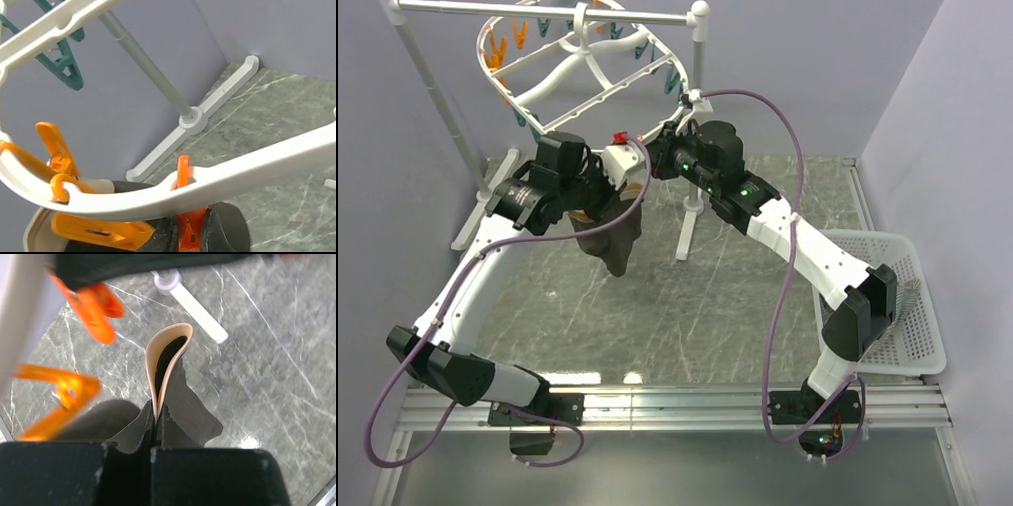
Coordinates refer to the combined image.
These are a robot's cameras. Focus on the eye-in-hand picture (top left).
(1) In this image, is the orange clothespin at (189,219) less than 3 cm from the tips of the fingers?
Solution: Yes
